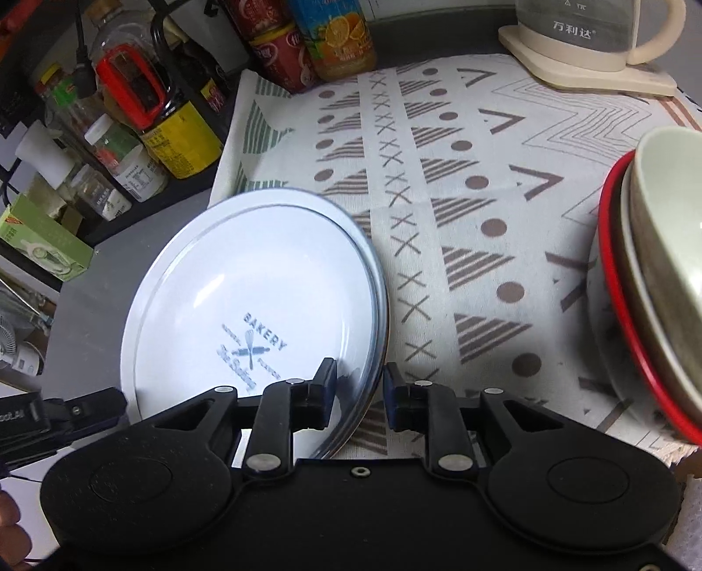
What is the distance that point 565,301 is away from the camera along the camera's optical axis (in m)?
0.17

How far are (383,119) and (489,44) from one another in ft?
0.67

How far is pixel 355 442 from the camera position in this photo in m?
0.17

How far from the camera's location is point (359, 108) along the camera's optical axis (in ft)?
1.00

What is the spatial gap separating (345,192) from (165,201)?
9.37 inches

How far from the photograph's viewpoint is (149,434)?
2.29 inches

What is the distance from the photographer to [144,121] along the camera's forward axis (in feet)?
0.77

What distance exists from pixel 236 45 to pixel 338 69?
148 millimetres

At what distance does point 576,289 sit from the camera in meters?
0.17

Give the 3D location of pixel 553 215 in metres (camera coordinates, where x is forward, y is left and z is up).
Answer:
(0.196, -0.135, 0.053)

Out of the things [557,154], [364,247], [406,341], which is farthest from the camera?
[557,154]

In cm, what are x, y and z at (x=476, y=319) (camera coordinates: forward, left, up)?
(18.4, -6.8, -1.6)

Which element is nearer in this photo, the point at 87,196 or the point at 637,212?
the point at 637,212

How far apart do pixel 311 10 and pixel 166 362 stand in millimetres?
360

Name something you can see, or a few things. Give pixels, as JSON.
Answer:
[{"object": "glass kettle", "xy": [589, 40]}]

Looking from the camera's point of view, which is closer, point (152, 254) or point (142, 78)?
point (142, 78)

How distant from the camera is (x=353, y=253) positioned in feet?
0.54

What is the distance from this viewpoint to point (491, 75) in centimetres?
27.7
